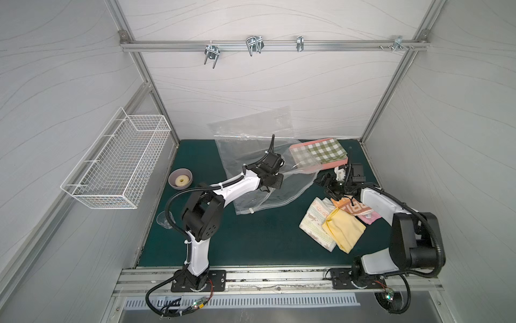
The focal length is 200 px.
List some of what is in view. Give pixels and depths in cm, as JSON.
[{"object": "grey bowl", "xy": [179, 179], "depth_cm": 100.8}]
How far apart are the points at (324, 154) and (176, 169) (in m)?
0.83
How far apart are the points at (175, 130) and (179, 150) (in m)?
0.12
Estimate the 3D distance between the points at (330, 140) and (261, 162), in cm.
63.7
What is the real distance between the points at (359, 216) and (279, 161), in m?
0.48
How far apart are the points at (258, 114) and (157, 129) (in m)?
0.56
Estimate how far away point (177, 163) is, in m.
1.12
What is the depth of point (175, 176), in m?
1.01
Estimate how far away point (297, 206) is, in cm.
92.5
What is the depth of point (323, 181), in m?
0.84
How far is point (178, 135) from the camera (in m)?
1.23
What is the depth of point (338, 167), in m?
0.90
